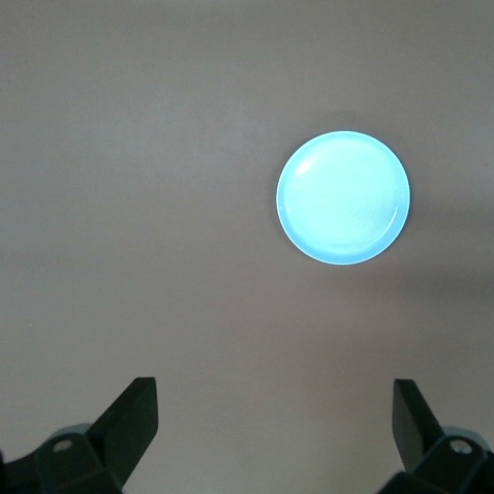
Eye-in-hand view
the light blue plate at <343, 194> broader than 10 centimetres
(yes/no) yes
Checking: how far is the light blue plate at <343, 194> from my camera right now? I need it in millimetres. The light blue plate at <343, 194> is at a depth of 574 millimetres.
